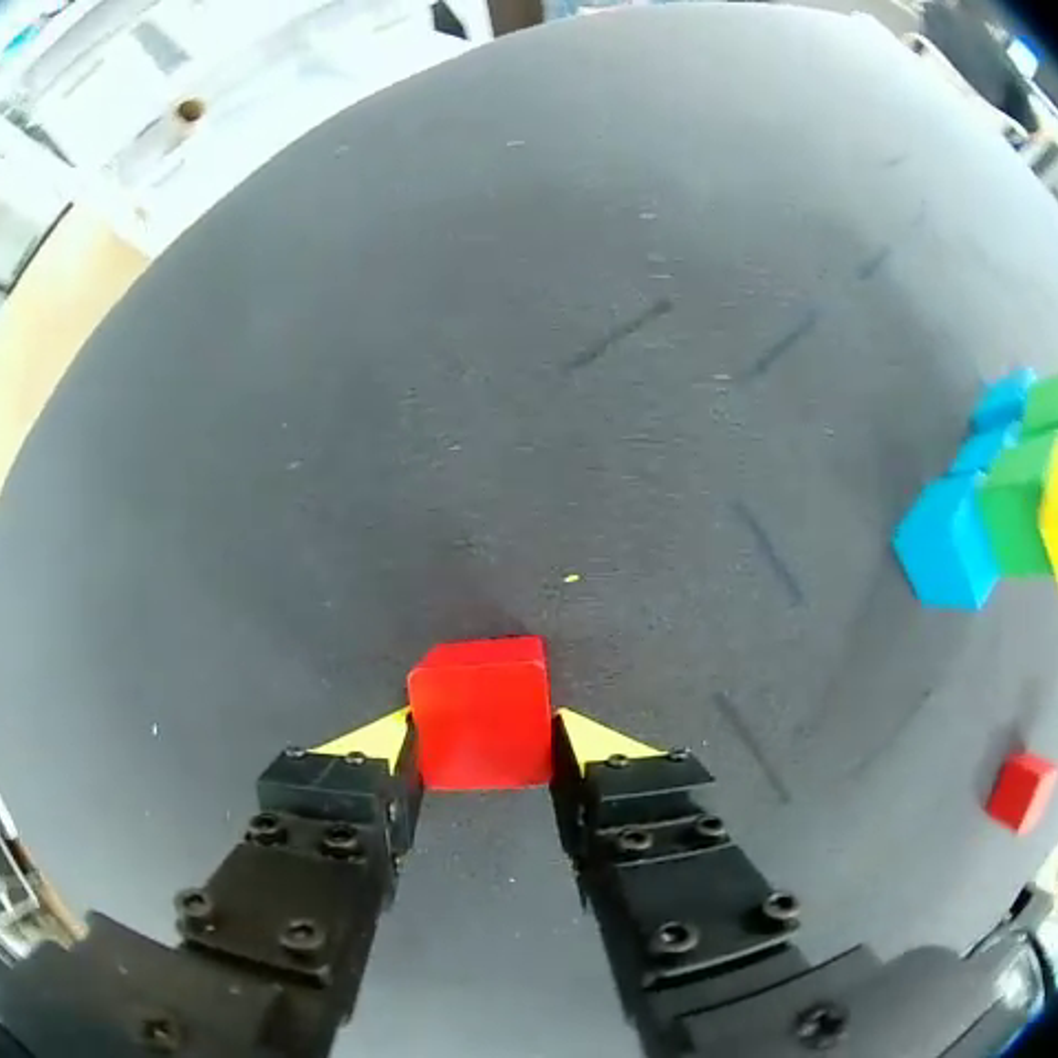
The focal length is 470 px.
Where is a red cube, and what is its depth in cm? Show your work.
Pixel: (481, 708)
Edges: (413, 721), (552, 709)
Size in pixels = sqrt((552 - 413)^2 + (721 - 709)^2) = 140 px
Actual size: about 3.0 cm
Distance from the camera = focal length * actual size / size in pixels = 470 * 3.0 / 140 = 10.1 cm
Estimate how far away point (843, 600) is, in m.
0.108
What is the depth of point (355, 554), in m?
0.127
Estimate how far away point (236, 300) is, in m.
0.139
